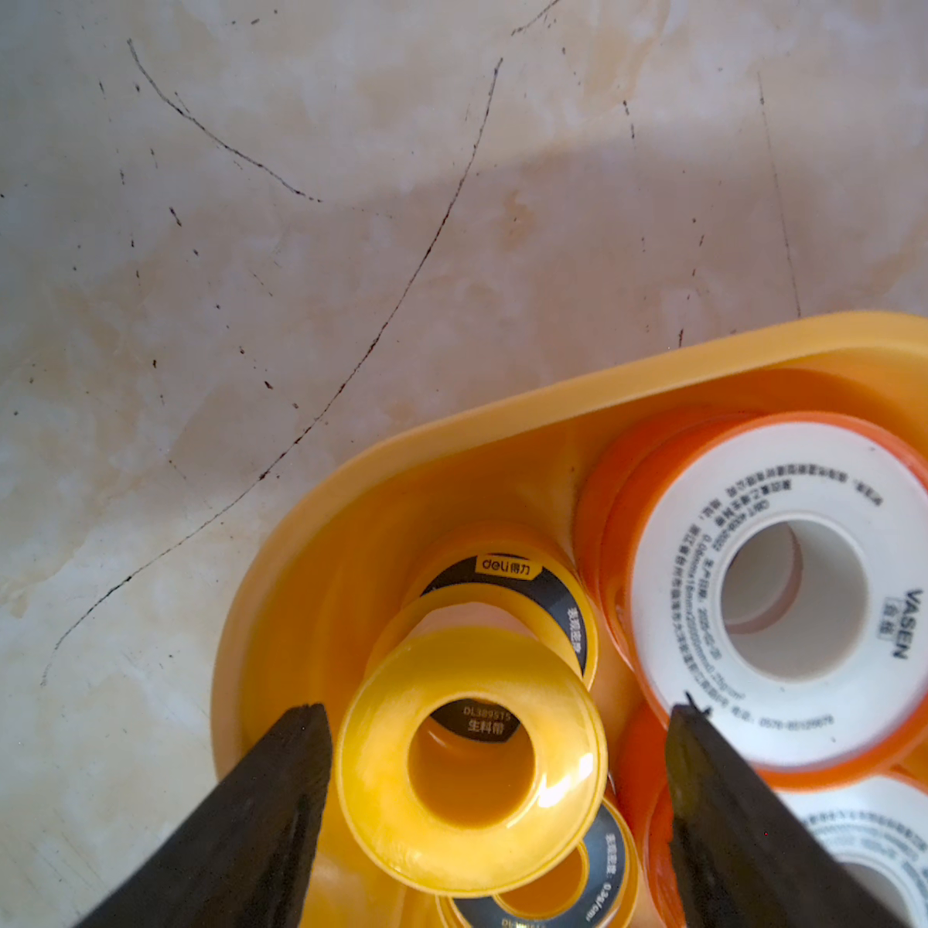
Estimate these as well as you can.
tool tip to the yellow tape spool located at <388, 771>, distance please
22mm
